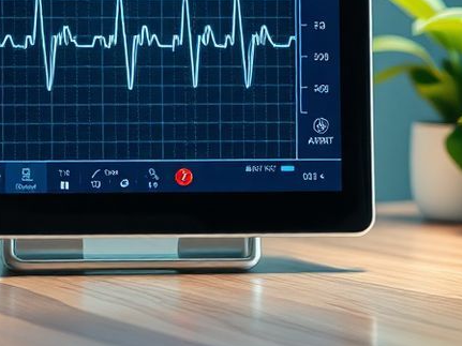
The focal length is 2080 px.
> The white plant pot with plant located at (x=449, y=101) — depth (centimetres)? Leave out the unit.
151
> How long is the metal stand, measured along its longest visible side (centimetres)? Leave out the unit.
15
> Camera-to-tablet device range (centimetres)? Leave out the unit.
122
